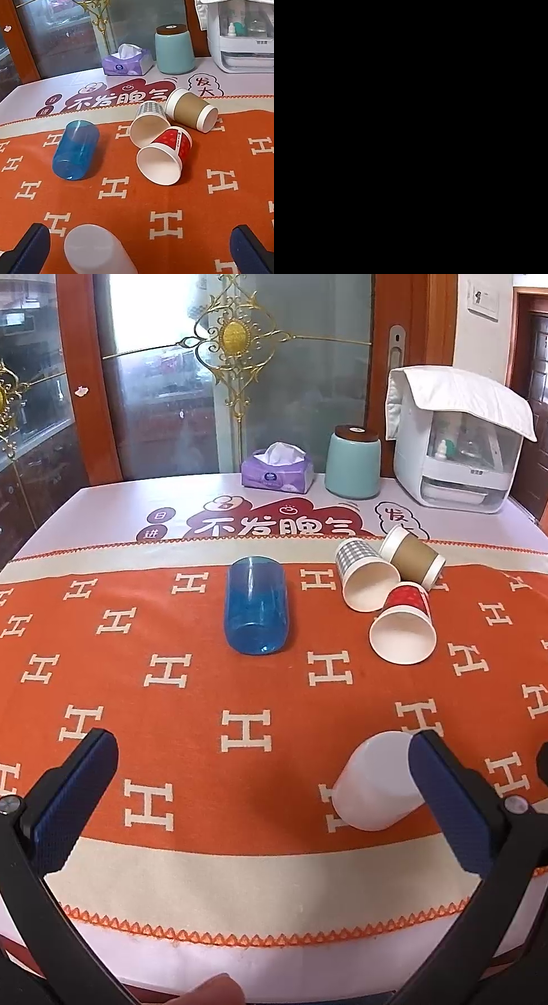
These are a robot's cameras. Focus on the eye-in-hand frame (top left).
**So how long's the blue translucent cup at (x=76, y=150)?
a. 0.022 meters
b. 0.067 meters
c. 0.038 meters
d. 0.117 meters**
d

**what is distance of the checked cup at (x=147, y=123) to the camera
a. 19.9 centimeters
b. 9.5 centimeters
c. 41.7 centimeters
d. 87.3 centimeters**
c

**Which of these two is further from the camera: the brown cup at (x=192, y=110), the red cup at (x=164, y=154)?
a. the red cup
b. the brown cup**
b

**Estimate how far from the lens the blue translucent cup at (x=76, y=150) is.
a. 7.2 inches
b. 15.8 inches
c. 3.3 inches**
b

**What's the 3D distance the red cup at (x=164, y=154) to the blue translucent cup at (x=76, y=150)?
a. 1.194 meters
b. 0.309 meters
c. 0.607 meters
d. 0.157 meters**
d

